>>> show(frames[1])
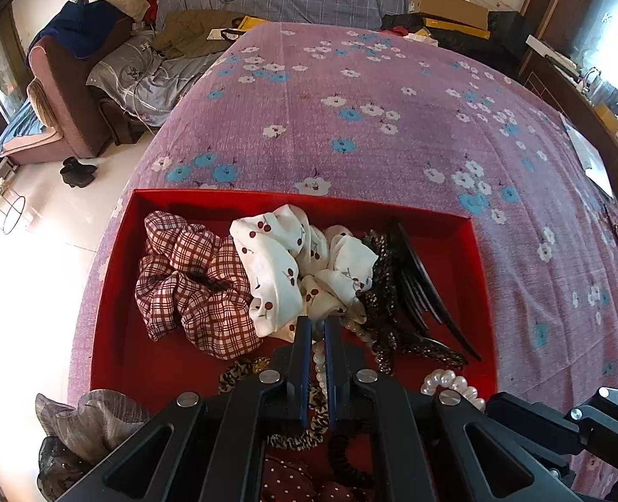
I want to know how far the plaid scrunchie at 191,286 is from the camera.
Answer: 128 mm
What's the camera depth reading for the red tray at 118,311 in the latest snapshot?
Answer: 130 mm
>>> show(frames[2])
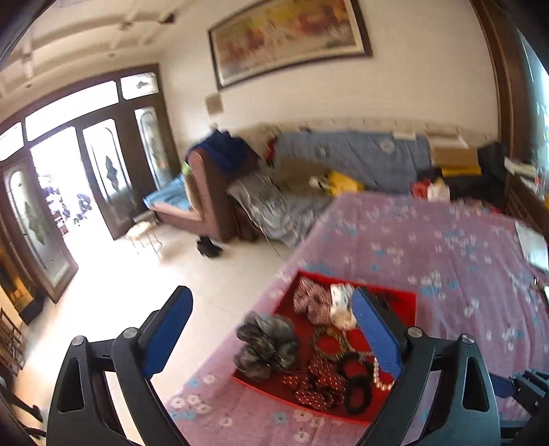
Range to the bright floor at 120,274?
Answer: 1855 mm
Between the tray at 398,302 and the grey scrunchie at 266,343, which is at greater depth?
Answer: the tray
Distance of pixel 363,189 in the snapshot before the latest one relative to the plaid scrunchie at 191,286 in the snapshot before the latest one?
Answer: 151 mm
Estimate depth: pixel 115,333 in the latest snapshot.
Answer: 1181 mm
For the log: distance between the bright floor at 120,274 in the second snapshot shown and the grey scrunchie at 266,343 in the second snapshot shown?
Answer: 2359 mm
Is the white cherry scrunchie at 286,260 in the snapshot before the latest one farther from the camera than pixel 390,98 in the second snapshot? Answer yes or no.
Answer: no
